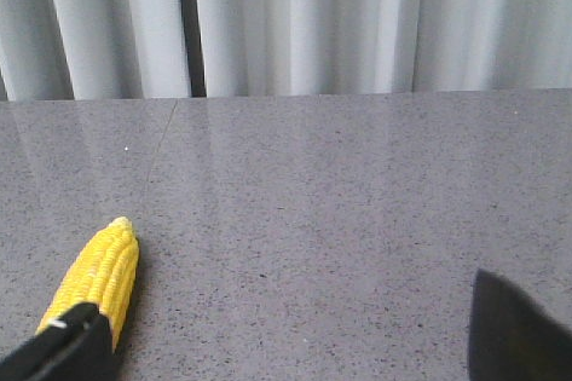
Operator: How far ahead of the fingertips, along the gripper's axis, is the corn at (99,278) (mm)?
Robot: 255
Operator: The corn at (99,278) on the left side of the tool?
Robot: yes
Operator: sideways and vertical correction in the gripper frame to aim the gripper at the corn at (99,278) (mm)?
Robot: left by 129 / down by 135
